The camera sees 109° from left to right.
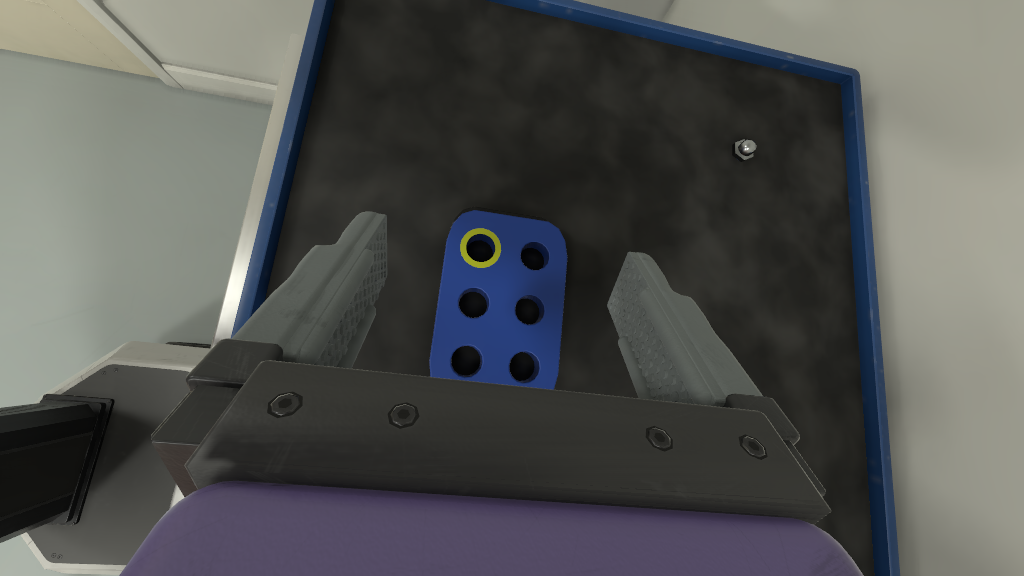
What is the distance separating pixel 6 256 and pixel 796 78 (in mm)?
1815

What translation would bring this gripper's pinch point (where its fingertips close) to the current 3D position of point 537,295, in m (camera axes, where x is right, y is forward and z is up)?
(0.018, 0.075, -0.015)

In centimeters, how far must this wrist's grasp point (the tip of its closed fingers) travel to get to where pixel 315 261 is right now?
7.2

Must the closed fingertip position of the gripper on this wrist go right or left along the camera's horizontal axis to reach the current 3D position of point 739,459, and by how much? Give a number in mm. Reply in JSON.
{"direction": "right", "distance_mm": 41}

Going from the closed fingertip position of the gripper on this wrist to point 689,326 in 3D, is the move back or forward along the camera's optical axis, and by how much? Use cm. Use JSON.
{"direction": "back", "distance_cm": 4.1}

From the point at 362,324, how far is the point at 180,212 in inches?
55.56

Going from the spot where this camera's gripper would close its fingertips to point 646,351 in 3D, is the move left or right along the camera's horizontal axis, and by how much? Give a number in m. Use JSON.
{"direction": "right", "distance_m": 0.047}

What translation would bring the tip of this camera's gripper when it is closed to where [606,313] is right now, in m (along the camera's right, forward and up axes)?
(0.071, 0.118, -0.029)

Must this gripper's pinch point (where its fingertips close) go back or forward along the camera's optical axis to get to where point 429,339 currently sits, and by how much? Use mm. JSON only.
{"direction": "forward", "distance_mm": 95}

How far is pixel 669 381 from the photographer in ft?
0.355

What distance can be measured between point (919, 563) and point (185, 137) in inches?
68.18

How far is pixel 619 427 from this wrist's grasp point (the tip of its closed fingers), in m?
0.097

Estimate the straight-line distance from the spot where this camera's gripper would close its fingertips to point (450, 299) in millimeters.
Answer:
76

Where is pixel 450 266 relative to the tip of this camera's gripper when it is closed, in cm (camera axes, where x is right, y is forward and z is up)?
(-3.4, 6.9, 0.3)

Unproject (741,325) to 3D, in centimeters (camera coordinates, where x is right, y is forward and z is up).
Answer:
(17.6, 28.6, -2.9)

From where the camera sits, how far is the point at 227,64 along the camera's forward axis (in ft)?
3.553

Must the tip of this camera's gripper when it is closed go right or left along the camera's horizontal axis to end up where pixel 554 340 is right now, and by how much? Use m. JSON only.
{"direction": "right", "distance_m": 0.028}

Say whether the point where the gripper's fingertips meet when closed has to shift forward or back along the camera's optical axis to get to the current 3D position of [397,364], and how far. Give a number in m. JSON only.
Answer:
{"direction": "forward", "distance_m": 0.089}

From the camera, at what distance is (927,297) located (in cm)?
28.3

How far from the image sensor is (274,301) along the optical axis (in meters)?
0.089
